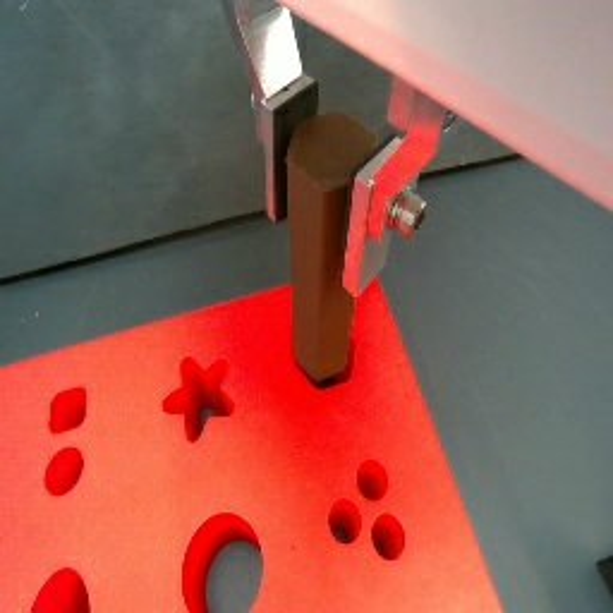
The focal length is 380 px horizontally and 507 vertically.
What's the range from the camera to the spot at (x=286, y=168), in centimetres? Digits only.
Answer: 14.0
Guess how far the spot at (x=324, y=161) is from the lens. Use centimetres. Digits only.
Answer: 12.6
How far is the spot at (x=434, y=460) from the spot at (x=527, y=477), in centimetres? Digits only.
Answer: 9.0
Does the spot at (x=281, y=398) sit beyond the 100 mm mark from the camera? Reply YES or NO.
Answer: YES.
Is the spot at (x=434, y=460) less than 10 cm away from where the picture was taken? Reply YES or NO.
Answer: NO.
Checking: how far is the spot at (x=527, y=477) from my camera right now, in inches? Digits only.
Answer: 9.1
